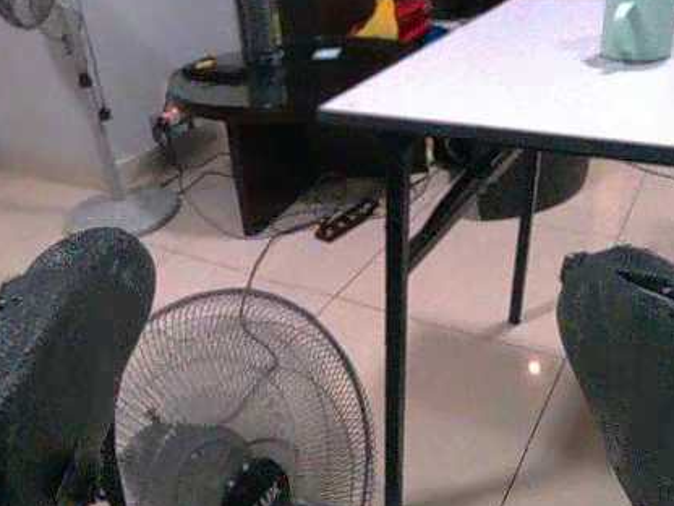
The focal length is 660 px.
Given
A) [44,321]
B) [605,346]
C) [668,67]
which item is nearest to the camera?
[44,321]

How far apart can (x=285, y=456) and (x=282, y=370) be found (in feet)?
0.338

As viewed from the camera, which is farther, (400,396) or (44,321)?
(400,396)

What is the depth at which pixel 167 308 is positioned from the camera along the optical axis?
77.2cm

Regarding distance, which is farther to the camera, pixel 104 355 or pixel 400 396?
pixel 400 396

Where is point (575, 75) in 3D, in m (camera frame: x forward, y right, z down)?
(0.737, 0.262, -0.196)

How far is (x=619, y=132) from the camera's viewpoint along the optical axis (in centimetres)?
58.4

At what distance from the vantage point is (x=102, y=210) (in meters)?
1.938

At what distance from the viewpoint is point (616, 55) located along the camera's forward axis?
2.491ft

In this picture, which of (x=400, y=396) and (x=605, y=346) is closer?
(x=605, y=346)

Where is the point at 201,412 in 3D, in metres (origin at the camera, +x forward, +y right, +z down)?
(0.792, -0.161, 0.189)

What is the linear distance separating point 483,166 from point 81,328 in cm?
86.9

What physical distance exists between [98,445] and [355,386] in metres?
0.774

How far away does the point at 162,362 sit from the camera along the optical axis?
777 mm

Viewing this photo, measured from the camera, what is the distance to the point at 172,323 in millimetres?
776

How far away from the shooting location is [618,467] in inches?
3.47

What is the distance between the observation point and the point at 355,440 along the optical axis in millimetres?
848

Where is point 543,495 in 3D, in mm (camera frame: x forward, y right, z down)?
(1072, 319, 375)

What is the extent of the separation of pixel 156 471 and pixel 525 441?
666 mm

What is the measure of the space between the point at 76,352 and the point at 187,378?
0.741 m

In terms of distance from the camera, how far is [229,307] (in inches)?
31.40

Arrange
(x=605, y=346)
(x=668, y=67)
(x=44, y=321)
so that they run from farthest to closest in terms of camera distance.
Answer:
1. (x=668, y=67)
2. (x=605, y=346)
3. (x=44, y=321)
